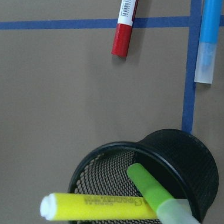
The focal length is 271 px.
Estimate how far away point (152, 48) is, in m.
0.27
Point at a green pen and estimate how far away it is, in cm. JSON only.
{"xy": [149, 185], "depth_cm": 18.8}
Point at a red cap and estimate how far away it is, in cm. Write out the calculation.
Location: (122, 40)
Edges: (118, 55), (125, 24)
Size in pixels = √((125 − 118)² + (55 − 24)²) = 32 px
Real size ≈ 3.1 cm
Distance from the camera = focal length × real size / size in pixels = 271 × 3.1 / 32 = 26.3 cm
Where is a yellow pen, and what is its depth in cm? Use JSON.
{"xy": [100, 208], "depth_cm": 16.1}
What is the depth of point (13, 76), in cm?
33.9
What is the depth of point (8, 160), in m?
0.34
